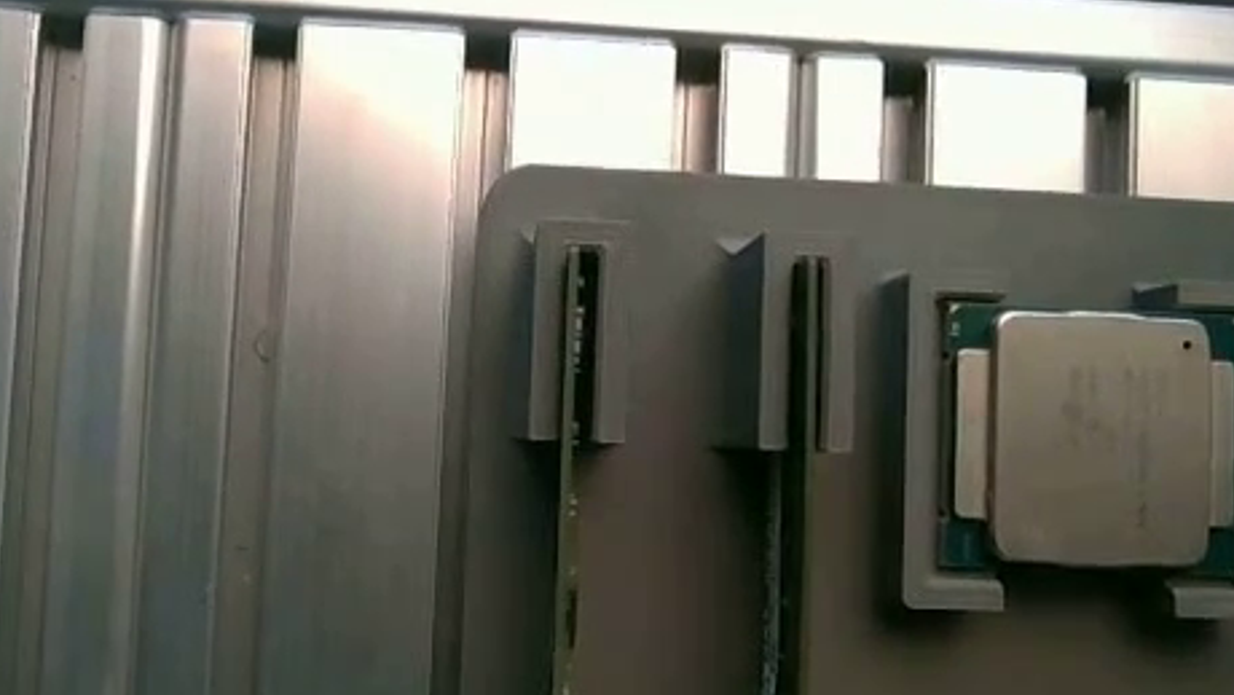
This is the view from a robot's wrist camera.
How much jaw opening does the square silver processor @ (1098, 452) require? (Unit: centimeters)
3.8
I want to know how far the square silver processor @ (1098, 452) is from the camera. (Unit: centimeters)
17.7
